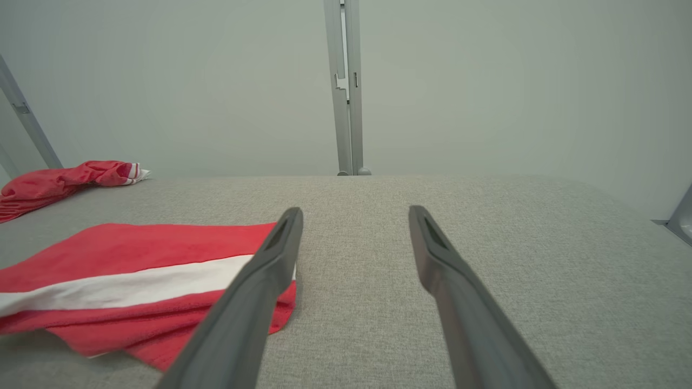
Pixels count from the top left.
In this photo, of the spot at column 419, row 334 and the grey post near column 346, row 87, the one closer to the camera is the spot at column 419, row 334.
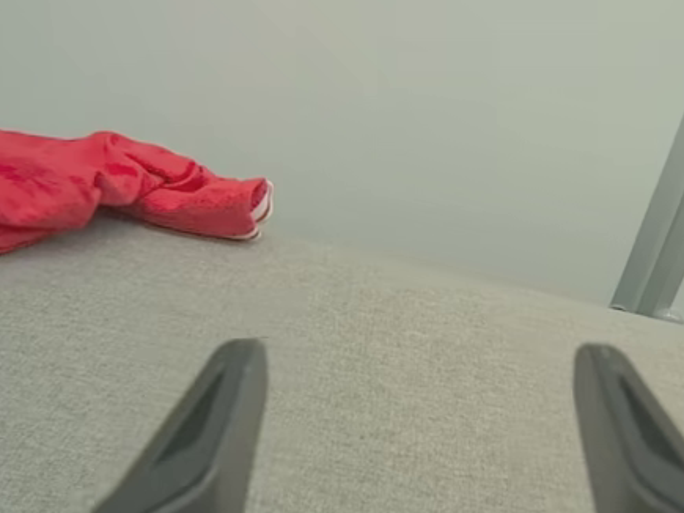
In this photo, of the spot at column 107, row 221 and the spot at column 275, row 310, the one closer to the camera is the spot at column 275, row 310.
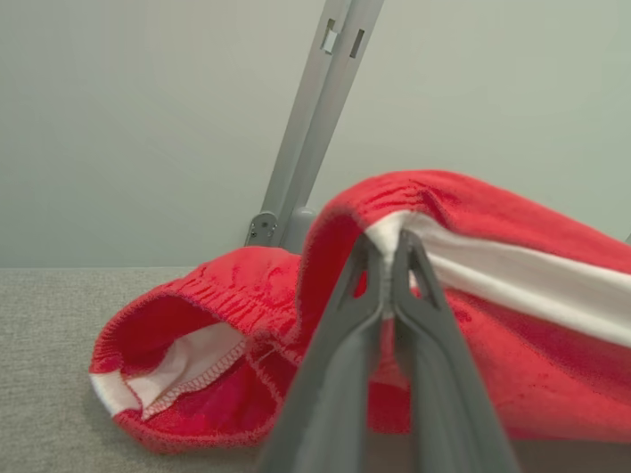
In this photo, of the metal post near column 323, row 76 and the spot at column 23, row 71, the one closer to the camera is the spot at column 23, row 71.
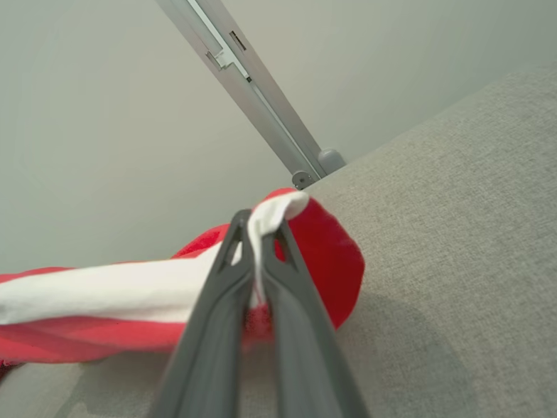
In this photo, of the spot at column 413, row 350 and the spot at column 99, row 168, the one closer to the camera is the spot at column 413, row 350.
